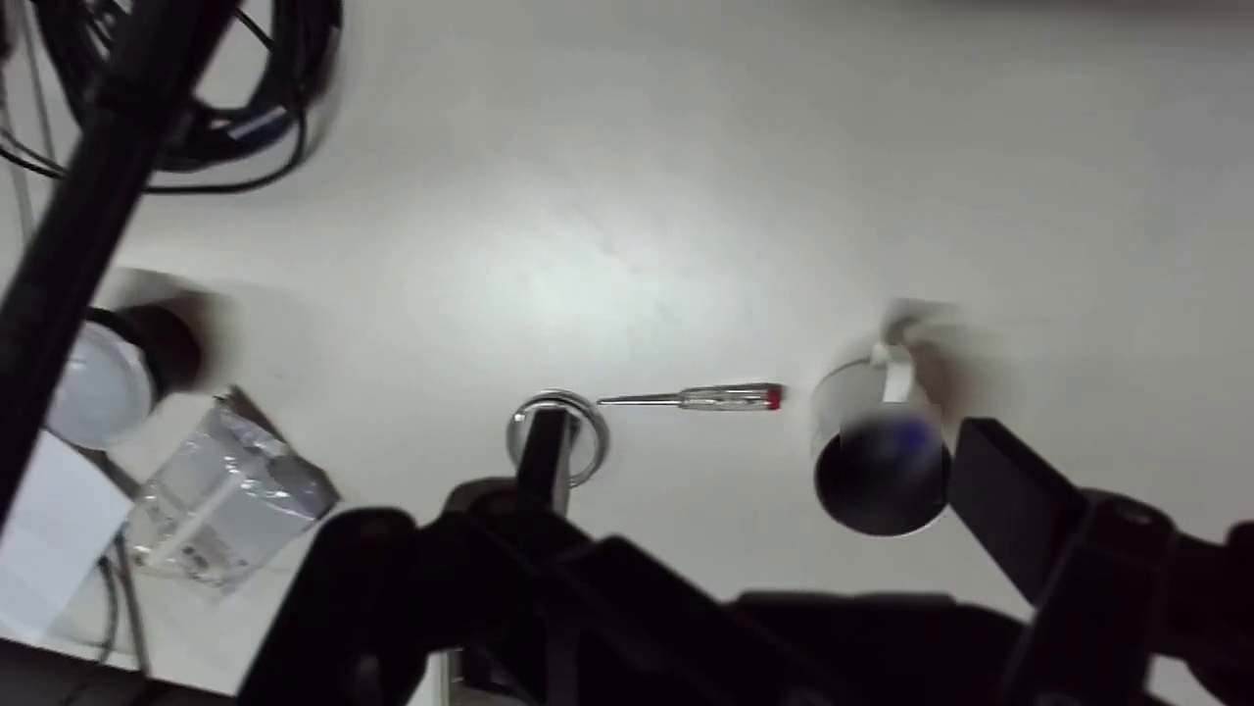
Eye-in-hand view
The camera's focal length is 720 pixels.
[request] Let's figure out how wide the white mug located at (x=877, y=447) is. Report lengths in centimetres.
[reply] About 7.7cm across.
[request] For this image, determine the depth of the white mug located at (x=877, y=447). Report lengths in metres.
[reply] Roughly 0.434m from the viewpoint.
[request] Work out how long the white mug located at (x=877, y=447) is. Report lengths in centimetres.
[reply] Somewhere around 11.8cm.
